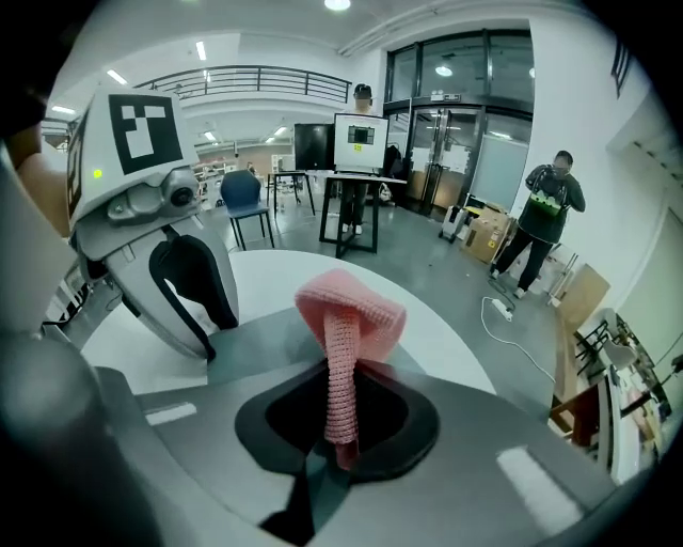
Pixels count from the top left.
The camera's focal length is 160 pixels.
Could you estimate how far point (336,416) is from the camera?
Roughly 3.0 inches.
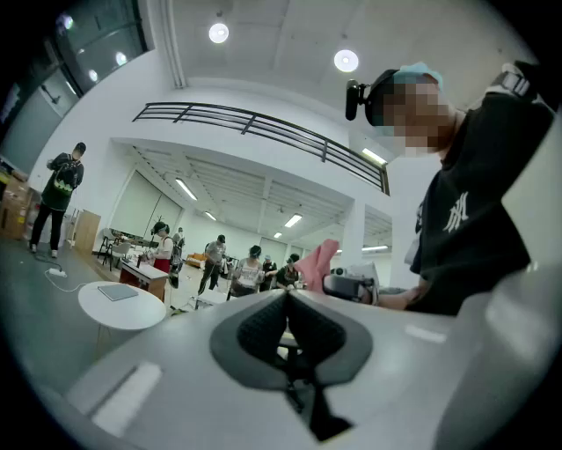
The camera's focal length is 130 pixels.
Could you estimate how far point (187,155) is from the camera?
Roughly 88.2 inches.
